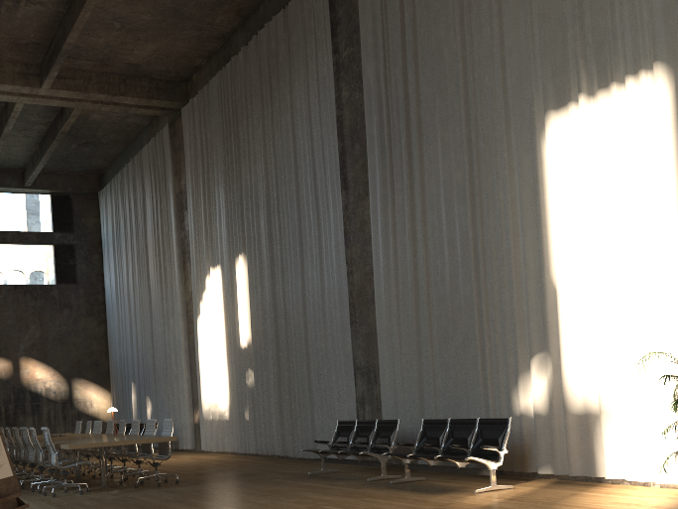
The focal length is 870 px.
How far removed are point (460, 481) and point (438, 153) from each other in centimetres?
470

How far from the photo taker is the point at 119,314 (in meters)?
28.0

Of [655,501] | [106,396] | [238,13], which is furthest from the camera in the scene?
[106,396]

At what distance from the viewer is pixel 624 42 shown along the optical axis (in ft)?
32.5

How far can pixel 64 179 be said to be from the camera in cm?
2995

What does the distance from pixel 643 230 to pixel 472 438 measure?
10.3ft

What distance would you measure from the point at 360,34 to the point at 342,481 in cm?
734

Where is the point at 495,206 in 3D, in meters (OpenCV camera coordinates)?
(2.05, -0.60, 11.75)

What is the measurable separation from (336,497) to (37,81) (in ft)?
47.8

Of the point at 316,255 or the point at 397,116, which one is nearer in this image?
the point at 397,116

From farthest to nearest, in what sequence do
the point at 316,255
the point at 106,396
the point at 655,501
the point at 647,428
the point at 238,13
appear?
1. the point at 106,396
2. the point at 238,13
3. the point at 316,255
4. the point at 647,428
5. the point at 655,501

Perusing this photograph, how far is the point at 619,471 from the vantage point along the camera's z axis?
9.66m

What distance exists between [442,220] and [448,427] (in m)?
3.12

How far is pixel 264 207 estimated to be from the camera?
18.1m

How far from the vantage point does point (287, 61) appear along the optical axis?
56.3 ft

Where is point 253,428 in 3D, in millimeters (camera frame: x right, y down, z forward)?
(-1840, 3708, 18367)

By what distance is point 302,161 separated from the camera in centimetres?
1660

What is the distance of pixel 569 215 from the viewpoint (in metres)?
10.5

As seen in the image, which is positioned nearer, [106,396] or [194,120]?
[194,120]

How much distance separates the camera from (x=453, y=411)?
40.4ft

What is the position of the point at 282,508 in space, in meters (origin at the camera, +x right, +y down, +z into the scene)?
(-0.63, 2.80, 9.38)

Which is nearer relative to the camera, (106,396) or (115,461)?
(115,461)

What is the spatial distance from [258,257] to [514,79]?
8.14 metres
